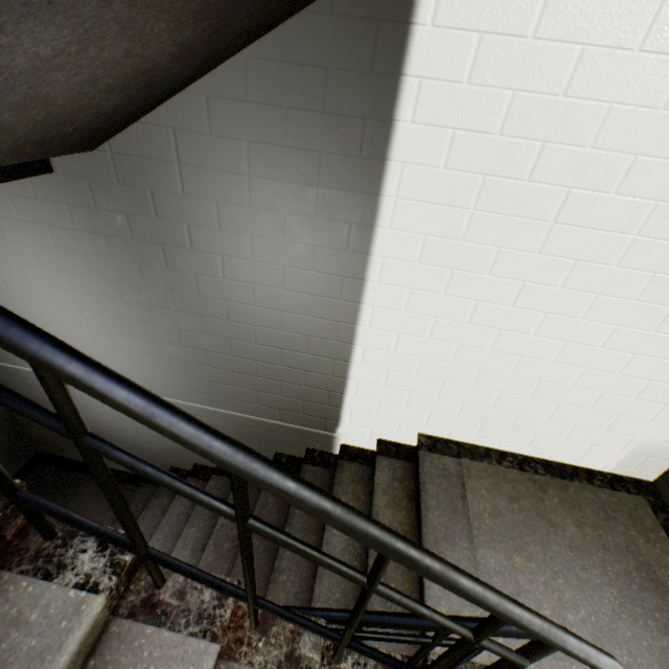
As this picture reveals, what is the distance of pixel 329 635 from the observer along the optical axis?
105 cm

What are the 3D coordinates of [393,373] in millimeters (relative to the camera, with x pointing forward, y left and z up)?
(2436, -430, -285)

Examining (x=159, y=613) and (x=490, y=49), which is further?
(x=490, y=49)

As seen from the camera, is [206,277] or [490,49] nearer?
[490,49]

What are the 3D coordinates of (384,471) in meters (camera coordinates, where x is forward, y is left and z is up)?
(2.61, -0.39, -1.07)

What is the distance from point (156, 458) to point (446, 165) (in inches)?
155

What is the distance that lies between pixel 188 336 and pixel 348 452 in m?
1.64

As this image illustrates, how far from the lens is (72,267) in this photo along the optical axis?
2.38 meters

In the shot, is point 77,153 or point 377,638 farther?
point 77,153

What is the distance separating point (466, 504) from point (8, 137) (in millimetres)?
3009

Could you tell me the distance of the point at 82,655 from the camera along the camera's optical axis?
0.88m

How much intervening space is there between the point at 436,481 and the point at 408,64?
2.45m

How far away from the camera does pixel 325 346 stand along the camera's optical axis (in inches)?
94.4

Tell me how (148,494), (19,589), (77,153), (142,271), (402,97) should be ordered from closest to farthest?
(19,589) < (402,97) < (77,153) < (142,271) < (148,494)

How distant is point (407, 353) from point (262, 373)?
1142 millimetres

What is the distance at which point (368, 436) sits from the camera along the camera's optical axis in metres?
2.88

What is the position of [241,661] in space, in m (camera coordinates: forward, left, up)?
(1.06, 0.29, -1.03)

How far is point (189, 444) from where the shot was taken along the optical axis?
0.53 meters

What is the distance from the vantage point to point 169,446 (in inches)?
139

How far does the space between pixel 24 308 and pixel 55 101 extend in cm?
229

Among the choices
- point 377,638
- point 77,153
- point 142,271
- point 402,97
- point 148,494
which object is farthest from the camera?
point 148,494

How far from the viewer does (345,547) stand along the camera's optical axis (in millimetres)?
2311

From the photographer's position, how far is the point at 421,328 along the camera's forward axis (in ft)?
7.14
